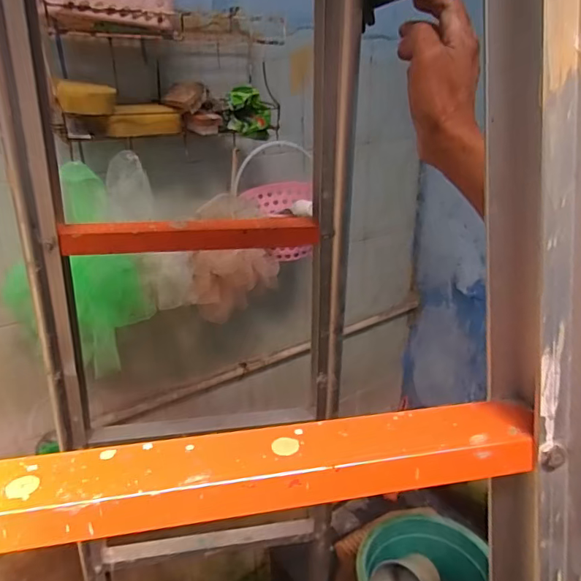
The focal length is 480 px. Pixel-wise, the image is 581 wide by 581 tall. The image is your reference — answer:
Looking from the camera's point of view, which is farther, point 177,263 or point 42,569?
point 42,569

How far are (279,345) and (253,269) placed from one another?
1.243 ft

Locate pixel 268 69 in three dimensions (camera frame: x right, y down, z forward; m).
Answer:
(-0.043, -0.433, 0.939)

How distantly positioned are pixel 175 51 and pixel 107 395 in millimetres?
706

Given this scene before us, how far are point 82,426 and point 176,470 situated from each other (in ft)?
1.619

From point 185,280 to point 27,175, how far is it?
42.7 cm

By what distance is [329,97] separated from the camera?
438 mm

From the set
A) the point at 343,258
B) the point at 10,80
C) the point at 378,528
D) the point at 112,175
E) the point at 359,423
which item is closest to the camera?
the point at 359,423

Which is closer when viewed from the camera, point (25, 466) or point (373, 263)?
point (25, 466)

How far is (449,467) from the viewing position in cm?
19.3

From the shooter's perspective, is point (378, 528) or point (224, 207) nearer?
point (224, 207)

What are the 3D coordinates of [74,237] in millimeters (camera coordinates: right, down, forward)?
(-213, -52, 470)

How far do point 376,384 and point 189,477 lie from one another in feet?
4.511

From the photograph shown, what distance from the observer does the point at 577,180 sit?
7.05 inches

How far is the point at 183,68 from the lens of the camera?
90.2cm

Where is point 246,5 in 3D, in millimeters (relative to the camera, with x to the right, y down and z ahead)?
(-88, -571, 960)

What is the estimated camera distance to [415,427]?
207 mm

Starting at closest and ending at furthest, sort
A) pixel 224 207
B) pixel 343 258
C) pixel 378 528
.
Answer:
pixel 343 258, pixel 224 207, pixel 378 528

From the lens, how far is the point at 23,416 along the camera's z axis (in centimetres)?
96.0

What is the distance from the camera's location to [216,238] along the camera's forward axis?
49.8 cm

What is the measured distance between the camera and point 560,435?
0.660 ft

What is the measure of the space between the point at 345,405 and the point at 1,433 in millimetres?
954

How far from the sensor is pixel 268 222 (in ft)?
1.680
